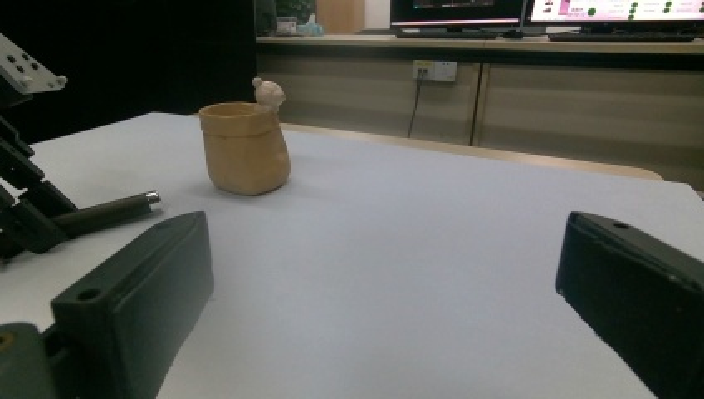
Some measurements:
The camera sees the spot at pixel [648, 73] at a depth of 1197 mm.
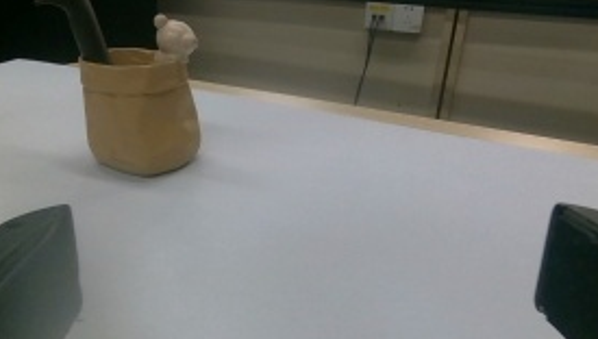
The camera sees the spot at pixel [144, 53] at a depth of 361 mm.
